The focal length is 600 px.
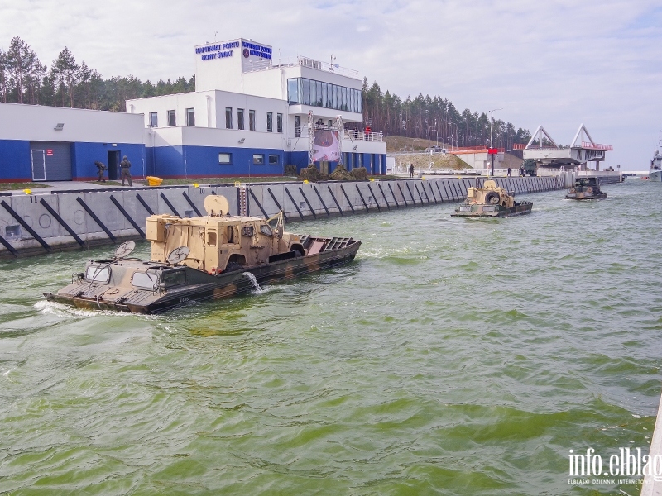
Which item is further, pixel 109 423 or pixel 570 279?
pixel 570 279

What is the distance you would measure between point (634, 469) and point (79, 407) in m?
8.03

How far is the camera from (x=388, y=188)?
163 ft

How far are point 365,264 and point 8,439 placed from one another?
1510cm

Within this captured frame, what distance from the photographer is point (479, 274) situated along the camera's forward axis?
792 inches

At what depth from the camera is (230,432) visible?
8.59 m

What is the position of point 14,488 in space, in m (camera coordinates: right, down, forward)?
(-3.82, 2.91, 7.16)

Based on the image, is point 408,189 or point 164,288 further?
point 408,189

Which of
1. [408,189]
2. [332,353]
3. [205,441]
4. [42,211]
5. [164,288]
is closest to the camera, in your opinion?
[205,441]

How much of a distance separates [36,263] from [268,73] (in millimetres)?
40031

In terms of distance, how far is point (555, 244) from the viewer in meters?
27.2

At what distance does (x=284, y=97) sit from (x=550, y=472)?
53.0 m

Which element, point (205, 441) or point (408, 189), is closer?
point (205, 441)

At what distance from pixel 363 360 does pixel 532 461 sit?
434 cm

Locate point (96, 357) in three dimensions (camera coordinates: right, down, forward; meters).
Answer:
(-4.63, 2.16, 11.72)

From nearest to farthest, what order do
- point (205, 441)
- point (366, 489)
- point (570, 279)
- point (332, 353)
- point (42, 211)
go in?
1. point (366, 489)
2. point (205, 441)
3. point (332, 353)
4. point (570, 279)
5. point (42, 211)

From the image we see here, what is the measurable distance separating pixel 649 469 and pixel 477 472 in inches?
109

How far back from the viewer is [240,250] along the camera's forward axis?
17.5m

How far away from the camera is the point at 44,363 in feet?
37.2

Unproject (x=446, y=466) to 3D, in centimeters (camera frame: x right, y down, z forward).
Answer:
(148, 280, 764)

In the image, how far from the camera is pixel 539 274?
19862mm

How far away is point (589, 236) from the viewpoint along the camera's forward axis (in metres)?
30.3

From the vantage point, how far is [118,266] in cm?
1551
